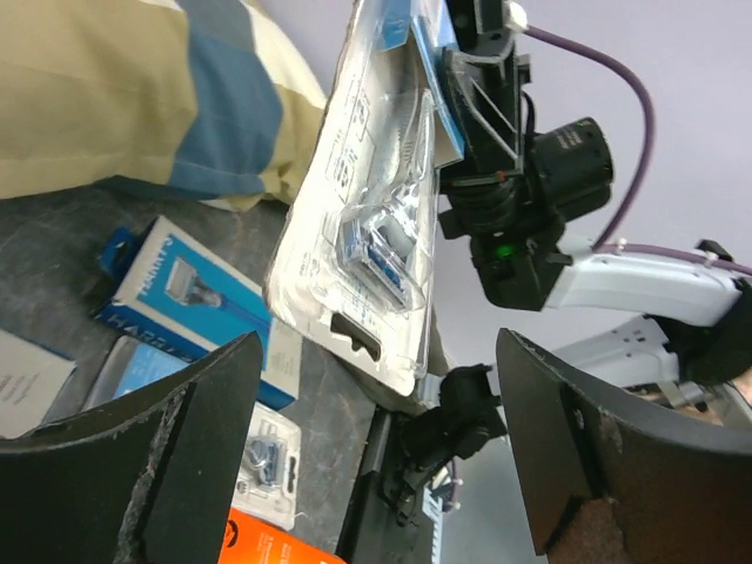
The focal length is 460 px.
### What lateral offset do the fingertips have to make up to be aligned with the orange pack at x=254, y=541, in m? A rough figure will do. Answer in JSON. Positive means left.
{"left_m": 0.09}

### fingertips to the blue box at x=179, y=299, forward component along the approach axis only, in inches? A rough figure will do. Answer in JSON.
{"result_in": 6}

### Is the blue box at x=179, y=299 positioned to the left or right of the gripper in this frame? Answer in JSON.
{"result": "left"}

